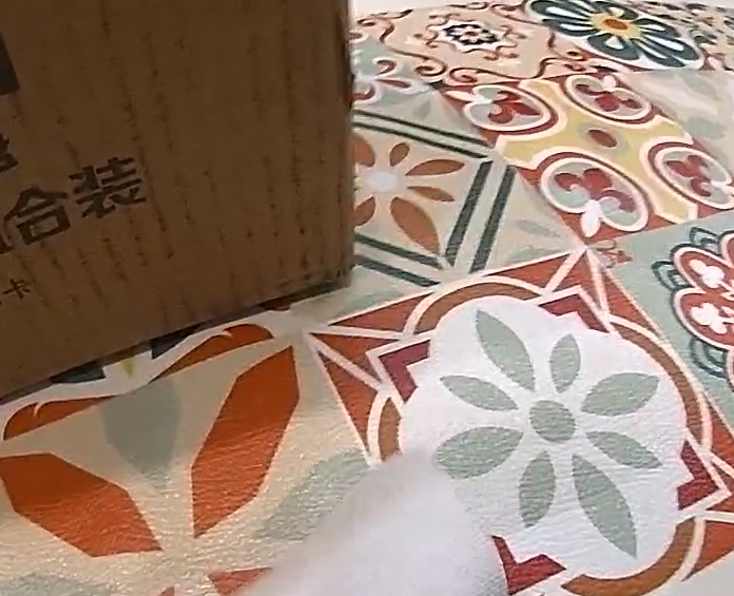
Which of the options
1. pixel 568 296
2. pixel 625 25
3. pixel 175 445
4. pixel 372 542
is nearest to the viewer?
pixel 372 542

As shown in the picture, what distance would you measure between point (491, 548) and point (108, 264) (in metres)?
0.10

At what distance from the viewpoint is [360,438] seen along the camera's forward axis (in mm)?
145

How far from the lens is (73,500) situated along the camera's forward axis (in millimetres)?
134

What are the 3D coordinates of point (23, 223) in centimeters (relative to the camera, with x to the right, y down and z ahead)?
(-6.9, -1.9, 11.9)

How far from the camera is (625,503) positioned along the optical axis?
133mm

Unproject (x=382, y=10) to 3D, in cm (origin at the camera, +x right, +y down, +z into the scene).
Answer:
(0.8, -15.3, 31.7)

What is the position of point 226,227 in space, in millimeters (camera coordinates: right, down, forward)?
(-31, -17, 144)

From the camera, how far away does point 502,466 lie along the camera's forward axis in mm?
139

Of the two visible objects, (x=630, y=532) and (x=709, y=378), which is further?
(x=709, y=378)

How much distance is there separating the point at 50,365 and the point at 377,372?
8.3cm

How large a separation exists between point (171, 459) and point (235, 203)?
2.36 inches

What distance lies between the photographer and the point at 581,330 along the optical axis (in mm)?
168

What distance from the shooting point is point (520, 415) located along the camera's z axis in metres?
0.15

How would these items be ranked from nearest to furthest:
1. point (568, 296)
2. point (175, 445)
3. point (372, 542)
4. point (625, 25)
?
point (372, 542) → point (175, 445) → point (568, 296) → point (625, 25)

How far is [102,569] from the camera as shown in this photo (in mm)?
123

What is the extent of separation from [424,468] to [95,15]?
112 millimetres

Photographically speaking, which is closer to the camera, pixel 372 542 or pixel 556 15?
pixel 372 542

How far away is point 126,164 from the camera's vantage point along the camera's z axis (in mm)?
121

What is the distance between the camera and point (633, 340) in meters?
0.17

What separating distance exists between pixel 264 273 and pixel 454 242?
0.06 m
